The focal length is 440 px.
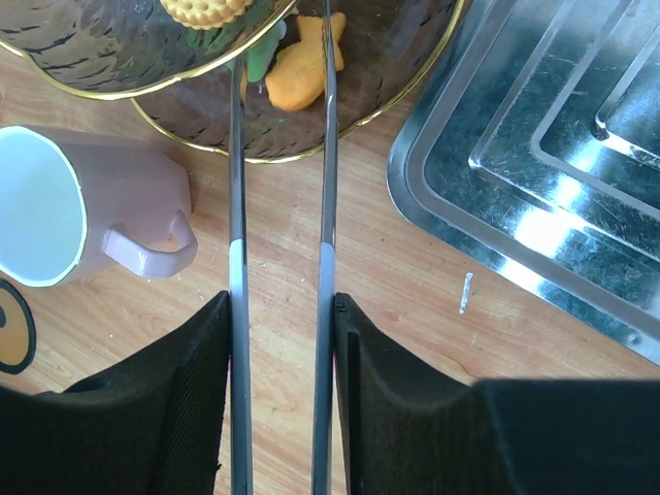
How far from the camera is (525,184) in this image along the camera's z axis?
0.826 ft

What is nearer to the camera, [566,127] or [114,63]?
[114,63]

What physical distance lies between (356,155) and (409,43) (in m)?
0.07

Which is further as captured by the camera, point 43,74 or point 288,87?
point 288,87

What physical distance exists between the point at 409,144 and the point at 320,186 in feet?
0.20

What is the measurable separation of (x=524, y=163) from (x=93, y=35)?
0.22 m

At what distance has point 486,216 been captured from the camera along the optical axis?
260mm

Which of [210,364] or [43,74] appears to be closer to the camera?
[210,364]

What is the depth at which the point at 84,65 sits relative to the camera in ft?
0.55

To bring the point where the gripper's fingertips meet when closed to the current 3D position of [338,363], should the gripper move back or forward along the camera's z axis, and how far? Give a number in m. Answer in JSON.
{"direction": "back", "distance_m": 0.030}

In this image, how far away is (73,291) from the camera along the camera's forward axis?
1.196 feet

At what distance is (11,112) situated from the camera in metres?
0.35

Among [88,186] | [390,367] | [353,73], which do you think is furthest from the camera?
[353,73]

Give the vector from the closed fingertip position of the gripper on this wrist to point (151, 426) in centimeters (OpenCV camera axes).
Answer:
(-1.1, 0.7, -8.7)

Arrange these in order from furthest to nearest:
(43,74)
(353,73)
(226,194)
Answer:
(226,194)
(353,73)
(43,74)

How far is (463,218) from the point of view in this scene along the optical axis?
26.3 cm

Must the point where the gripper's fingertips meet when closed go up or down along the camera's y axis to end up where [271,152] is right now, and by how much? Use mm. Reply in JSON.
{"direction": "up", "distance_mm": 75}

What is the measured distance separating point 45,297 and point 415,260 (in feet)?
1.05

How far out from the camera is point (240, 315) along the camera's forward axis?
13.2cm

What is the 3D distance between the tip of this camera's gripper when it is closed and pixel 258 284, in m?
0.17

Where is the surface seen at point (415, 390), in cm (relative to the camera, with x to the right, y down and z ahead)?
(1.3, 2.3, 7.2)

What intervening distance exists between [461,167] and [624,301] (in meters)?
0.11

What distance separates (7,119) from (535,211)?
1.342 feet

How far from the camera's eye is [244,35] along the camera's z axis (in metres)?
0.15

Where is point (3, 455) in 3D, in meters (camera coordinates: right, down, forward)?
(-0.028, 0.018, 0.036)

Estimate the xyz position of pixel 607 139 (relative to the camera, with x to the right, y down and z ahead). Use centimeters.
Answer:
(14.4, -5.6, 23.8)

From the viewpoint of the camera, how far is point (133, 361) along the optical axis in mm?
86
